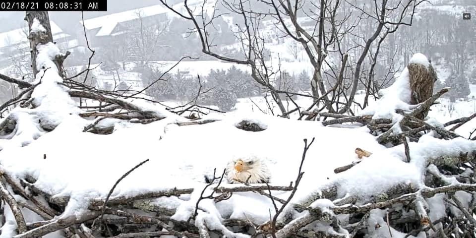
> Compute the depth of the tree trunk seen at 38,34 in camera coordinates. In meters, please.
3.532 m
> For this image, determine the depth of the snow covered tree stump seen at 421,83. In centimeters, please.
261.4 cm
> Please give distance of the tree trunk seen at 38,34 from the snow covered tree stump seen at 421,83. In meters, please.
2.562 m
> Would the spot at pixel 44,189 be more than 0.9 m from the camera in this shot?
Yes
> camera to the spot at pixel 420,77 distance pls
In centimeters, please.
260.8 cm
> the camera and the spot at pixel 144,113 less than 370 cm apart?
Yes
